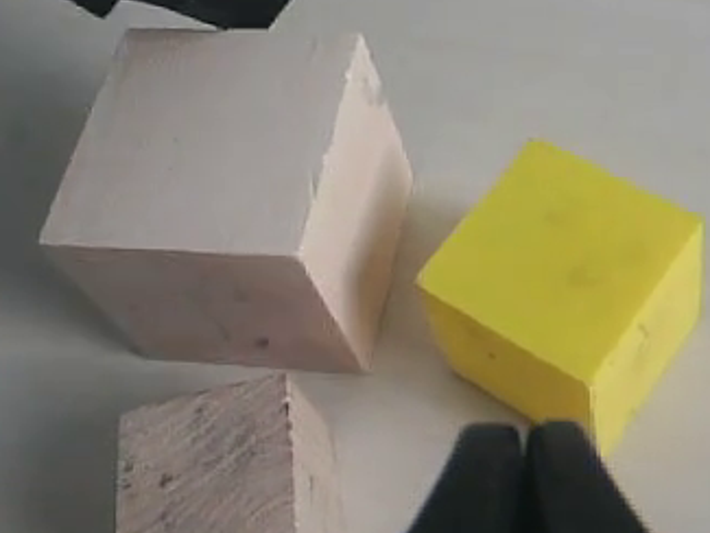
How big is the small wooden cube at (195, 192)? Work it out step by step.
True size ≈ 11.3 cm
Edges: (64, 182), (406, 209)
Size in pixels = √((406 − 64)² + (209 − 182)²) = 343 px
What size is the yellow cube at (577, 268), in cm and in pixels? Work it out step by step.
True size ≈ 7.9 cm
Edges: (494, 394), (632, 187)
Size in pixels = √((632 − 494)² + (394 − 187)²) = 249 px
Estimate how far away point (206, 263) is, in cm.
30.1
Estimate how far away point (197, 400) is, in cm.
30.5
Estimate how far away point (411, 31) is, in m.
0.440
